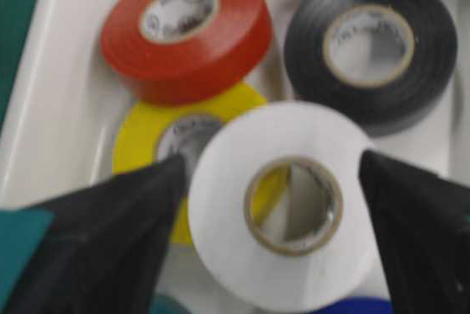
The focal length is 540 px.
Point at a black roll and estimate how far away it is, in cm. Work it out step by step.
Location: (386, 108)
Edges: (298, 8), (445, 85)
Span in the image = √((445 - 298)² + (85 - 8)²) = 166 px
Physical span ≈ 6.9 cm
Depth = focal length × physical span / span in the image = 540 × 6.9 / 166 = 22.4 cm
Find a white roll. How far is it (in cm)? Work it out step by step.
Location: (305, 280)
Edges: (278, 103), (286, 311)
Span in the image = √((286 - 278)² + (311 - 103)²) = 208 px
Physical span ≈ 7.3 cm
Depth = focal length × physical span / span in the image = 540 × 7.3 / 208 = 19.0 cm
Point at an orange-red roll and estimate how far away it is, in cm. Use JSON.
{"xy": [174, 70], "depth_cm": 20.9}
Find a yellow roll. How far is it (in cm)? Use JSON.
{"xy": [146, 123], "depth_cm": 22.8}
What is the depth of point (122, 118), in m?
0.255
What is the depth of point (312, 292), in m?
0.189
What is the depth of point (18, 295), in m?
0.067
